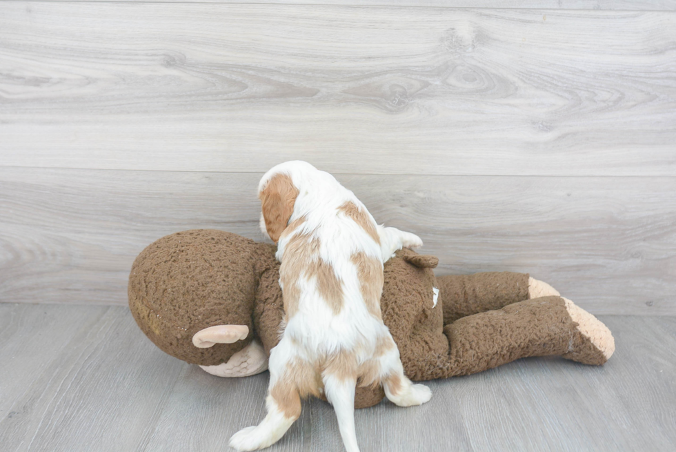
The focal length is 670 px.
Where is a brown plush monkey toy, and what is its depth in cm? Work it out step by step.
Pixel: (418, 312)
Edges: (128, 291), (611, 336)
Size in pixels = √((611 − 128)² + (336 − 291)²) = 485 px
Actual size ≈ 60.0 cm
Depth = focal length × actual size / size in pixels = 670 × 60.0 / 485 = 82.9 cm
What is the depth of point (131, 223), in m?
0.98
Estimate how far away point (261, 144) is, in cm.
93.0
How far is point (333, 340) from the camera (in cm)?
72.0
